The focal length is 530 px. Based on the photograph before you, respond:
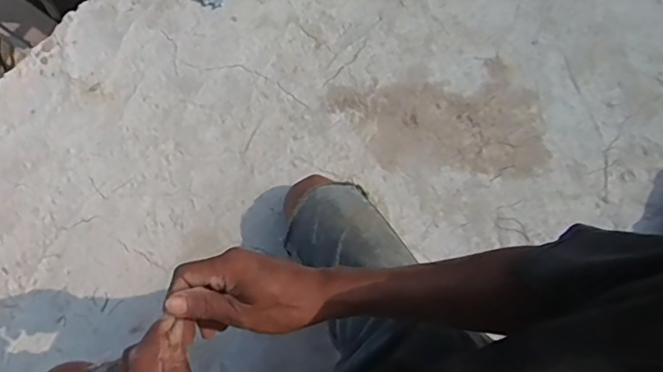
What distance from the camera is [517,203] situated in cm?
102.8

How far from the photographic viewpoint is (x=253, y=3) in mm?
1103

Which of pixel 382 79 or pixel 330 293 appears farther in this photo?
pixel 382 79

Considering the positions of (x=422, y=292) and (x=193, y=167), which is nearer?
(x=422, y=292)

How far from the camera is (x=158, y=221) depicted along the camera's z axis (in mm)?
942

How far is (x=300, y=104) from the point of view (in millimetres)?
1048

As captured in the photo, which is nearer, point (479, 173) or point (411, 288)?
point (411, 288)

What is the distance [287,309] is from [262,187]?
0.57 m

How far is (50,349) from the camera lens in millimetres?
868

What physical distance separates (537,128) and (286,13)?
0.56m

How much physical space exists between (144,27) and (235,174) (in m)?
0.38

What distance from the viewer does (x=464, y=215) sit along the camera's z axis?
1.00 meters

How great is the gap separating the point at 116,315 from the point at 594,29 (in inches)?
44.92

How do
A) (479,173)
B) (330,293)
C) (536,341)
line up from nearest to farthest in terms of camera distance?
(536,341), (330,293), (479,173)

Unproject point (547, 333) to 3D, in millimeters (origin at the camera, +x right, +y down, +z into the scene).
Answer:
(140, 95, 360)

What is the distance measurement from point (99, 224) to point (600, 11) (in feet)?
3.77

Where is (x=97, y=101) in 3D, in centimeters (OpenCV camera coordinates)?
(-45.8, -16.6, 99.5)

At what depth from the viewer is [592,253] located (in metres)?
0.40

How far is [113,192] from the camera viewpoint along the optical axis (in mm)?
940

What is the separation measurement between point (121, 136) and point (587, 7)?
3.437 feet

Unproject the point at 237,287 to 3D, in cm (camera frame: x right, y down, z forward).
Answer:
(-7.6, 8.0, 42.1)

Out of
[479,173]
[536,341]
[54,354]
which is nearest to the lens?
[536,341]

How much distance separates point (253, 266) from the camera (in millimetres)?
428
